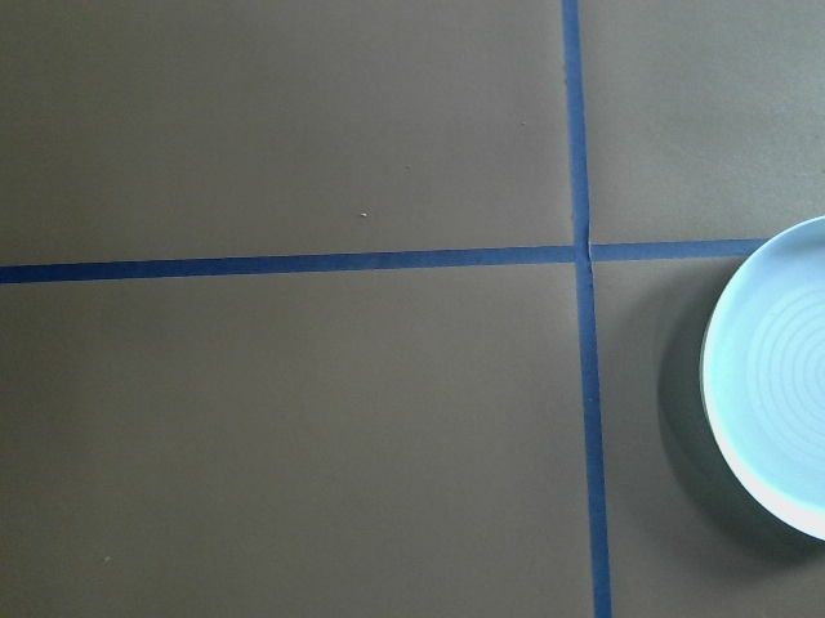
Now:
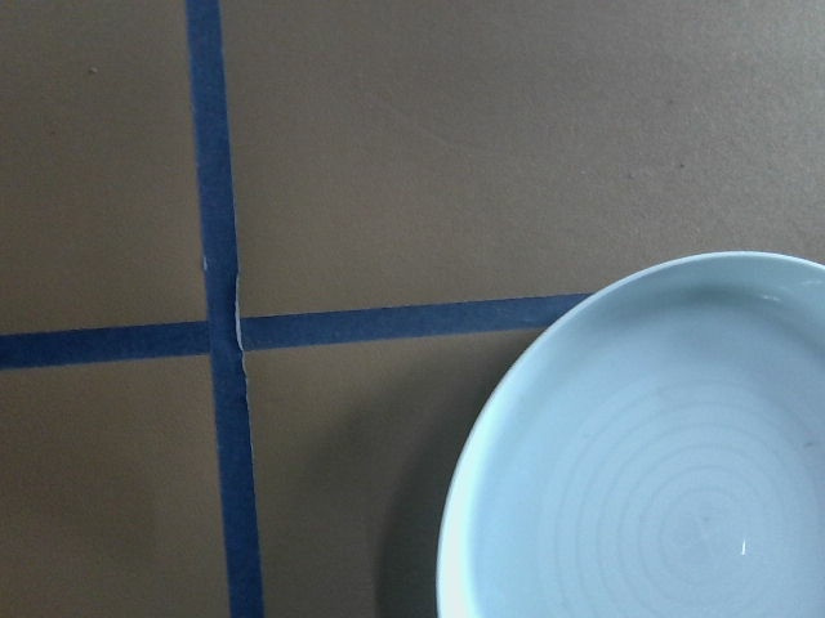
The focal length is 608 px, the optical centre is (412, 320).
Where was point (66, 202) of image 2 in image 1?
[509, 186]
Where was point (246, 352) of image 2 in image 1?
[594, 262]
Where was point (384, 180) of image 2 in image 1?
[663, 177]
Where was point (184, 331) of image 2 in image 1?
[564, 250]
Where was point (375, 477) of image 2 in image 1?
[658, 330]
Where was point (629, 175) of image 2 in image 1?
[794, 176]
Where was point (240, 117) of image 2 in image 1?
[591, 145]
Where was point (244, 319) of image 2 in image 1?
[593, 245]
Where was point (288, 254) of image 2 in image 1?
[614, 213]
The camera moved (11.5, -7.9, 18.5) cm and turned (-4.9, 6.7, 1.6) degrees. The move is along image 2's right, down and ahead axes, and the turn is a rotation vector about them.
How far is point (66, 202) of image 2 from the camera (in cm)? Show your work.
Same point in image 1: (509, 186)
Lens distortion: small
With the camera's turn undone = (509, 186) rotated by (4.9, -6.7, -1.6) degrees = (434, 130)
Parallax in x = 434 - 66 = 368 px
Pixels from centre = 434 - 412 = 22 px
Depth = (focal length * move right - pixels from centre * move ahead) / parallax = (608 * 11.5 - 22 * 18.5) / 368 = (6992 - 407) / 368 = 6585 / 368 = 17.9 cm
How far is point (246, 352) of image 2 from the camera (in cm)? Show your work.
Same point in image 1: (594, 262)
Lens distortion: small
With the camera's turn undone = (594, 262) rotated by (4.9, -6.7, -1.6) degrees = (518, 207)
Parallax in x = 518 - 246 = 272 px
Pixels from centre = 518 - 412 = 106 px
Depth = (focal length * move right - pixels from centre * move ahead) / parallax = (608 * 11.5 - 106 * 18.5) / 272 = (6992 - 1961) / 272 = 5031 / 272 = 18.5 cm
